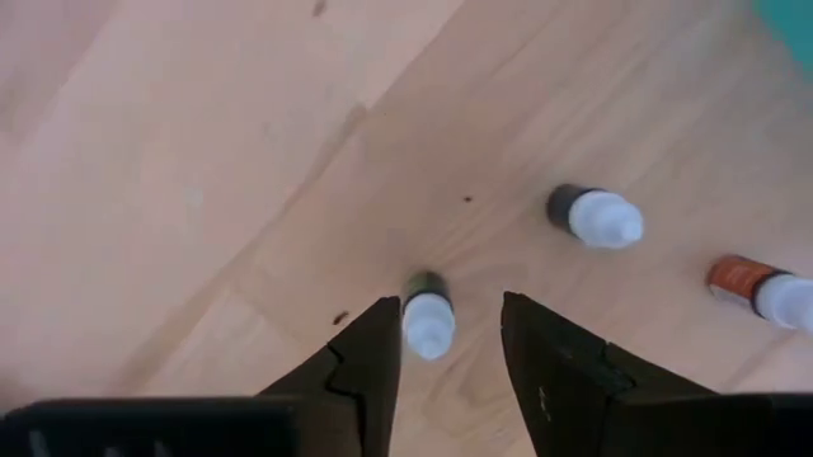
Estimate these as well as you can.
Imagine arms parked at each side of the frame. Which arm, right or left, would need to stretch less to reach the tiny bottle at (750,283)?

right

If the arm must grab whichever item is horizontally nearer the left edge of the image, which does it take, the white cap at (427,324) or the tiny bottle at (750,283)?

the white cap

